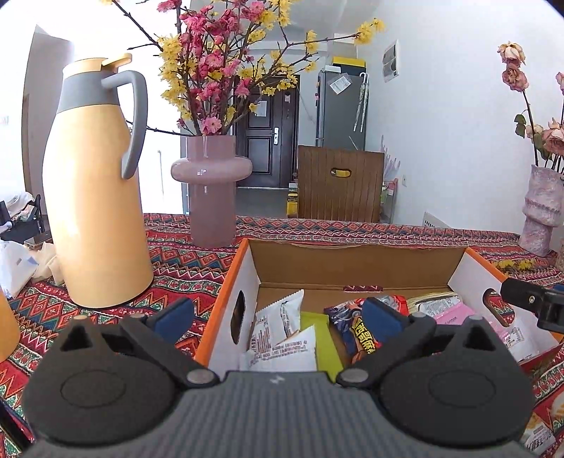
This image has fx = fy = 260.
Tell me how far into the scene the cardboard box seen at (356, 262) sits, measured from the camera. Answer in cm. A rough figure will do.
33cm.

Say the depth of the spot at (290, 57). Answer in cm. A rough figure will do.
368cm.

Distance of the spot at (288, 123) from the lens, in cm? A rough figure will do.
443cm.

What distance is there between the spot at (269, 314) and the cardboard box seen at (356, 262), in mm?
142mm.

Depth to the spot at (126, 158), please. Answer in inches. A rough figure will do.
10in.

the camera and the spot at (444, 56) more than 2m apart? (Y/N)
N.

